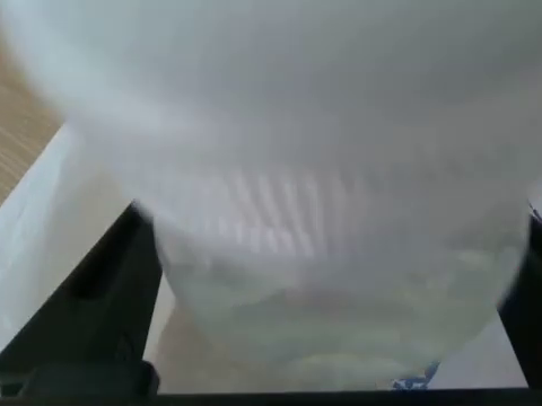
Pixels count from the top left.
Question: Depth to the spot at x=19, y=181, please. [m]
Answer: 0.251

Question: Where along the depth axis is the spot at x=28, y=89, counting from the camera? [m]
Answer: 0.294

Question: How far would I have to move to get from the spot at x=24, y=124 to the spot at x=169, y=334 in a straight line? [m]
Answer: 0.208

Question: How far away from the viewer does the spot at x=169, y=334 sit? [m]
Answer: 0.174

